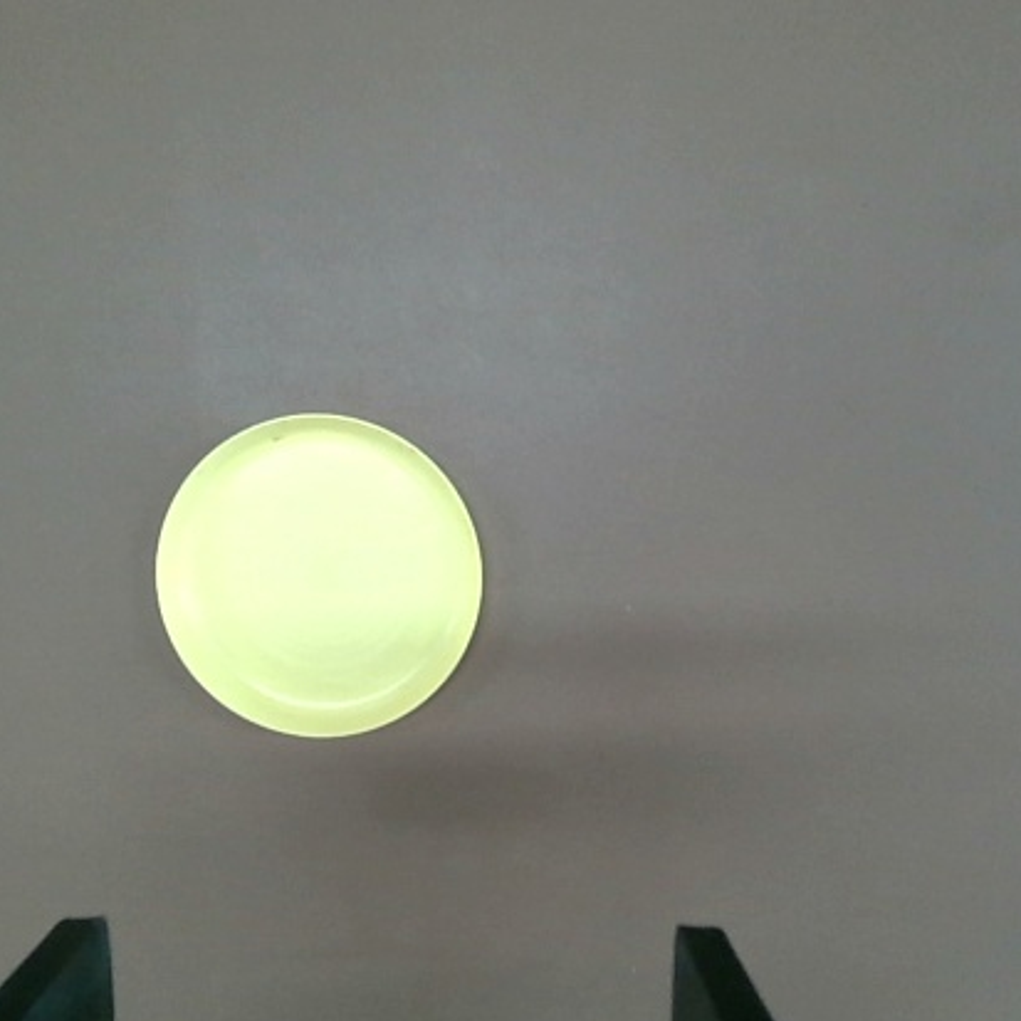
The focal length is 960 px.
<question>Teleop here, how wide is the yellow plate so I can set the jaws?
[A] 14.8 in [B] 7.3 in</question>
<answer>[B] 7.3 in</answer>
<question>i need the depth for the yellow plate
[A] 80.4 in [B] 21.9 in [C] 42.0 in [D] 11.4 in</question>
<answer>[B] 21.9 in</answer>
